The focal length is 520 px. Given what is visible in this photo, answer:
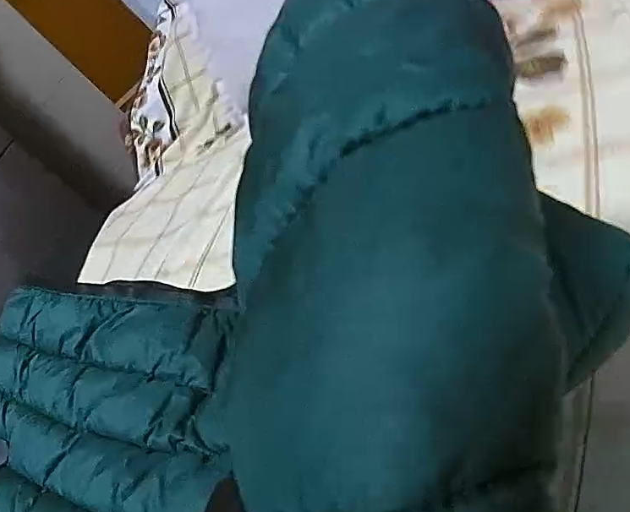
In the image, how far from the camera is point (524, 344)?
6.3 cm

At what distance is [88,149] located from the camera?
5.815ft

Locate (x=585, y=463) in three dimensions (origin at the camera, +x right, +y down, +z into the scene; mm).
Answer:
(117, 89, 190)

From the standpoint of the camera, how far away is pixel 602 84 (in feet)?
1.12

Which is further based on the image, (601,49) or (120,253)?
(120,253)

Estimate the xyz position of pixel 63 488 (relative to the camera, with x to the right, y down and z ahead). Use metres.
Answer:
(-0.137, 0.120, 0.232)

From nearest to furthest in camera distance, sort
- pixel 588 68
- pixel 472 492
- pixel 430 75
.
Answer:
pixel 472 492, pixel 430 75, pixel 588 68

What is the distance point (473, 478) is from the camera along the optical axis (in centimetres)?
5.7

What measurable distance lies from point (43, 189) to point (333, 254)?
165.8 cm

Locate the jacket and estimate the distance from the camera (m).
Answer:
[391,250], 0.069 m

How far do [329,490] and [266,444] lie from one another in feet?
0.05

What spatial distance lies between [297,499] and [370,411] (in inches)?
0.72

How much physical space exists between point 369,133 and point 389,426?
4.5cm

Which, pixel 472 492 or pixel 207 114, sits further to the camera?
pixel 207 114

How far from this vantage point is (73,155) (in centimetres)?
180.4

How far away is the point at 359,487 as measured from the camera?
0.196 ft

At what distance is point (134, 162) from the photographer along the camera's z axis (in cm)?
112.0

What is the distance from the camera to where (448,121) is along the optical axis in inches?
3.03
